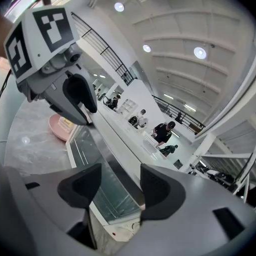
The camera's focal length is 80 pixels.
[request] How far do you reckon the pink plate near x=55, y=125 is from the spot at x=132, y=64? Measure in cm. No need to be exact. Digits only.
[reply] 647
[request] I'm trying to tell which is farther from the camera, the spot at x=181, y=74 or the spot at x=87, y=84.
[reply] spot at x=181, y=74
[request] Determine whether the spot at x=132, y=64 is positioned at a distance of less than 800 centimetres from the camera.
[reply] Yes
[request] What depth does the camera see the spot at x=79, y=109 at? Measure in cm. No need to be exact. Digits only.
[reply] 12
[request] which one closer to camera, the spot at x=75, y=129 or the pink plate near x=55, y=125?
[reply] spot at x=75, y=129
